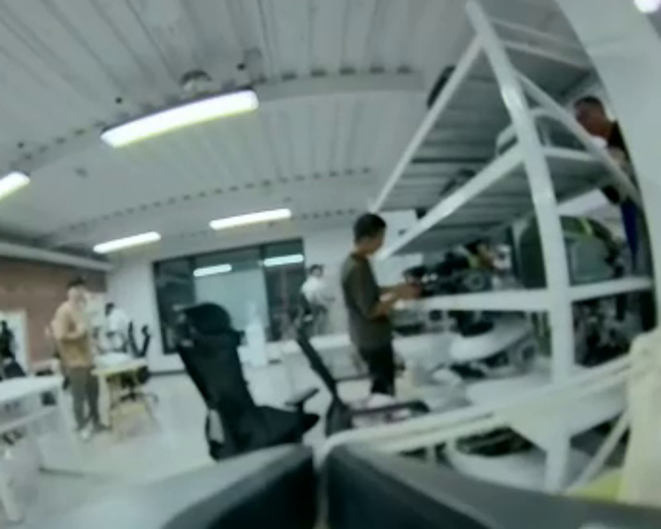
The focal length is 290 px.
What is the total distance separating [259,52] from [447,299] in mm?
2078

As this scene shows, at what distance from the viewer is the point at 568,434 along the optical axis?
590 millimetres

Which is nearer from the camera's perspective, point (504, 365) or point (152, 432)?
point (504, 365)

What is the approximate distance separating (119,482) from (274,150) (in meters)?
3.541

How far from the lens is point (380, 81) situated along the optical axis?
7.353ft

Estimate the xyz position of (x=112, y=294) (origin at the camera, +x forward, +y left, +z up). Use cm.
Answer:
(441.9, 394.8, -43.5)

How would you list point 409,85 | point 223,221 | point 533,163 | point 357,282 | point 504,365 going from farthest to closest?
1. point 223,221
2. point 409,85
3. point 357,282
4. point 504,365
5. point 533,163

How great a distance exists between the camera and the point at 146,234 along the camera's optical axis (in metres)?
4.157

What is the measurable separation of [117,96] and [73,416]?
3.170 meters

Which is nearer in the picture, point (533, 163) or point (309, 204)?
point (533, 163)

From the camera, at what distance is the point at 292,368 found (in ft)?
6.969

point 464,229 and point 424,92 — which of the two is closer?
point 464,229

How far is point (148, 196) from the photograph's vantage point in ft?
12.141

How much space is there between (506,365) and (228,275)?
438.8 centimetres

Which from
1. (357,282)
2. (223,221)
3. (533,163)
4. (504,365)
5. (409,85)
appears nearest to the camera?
(533,163)

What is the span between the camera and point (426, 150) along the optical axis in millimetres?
1572

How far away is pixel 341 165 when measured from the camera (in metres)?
3.956

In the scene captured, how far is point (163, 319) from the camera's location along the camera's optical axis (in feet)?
14.667

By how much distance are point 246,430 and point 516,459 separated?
52.89 inches

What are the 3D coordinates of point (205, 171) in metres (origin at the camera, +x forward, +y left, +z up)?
(3.459, 1.559, 1.214)

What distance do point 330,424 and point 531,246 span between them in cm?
119.1

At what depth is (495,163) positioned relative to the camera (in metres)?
0.868

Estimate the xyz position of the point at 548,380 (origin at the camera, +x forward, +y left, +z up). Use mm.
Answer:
(1019, -953, -469)
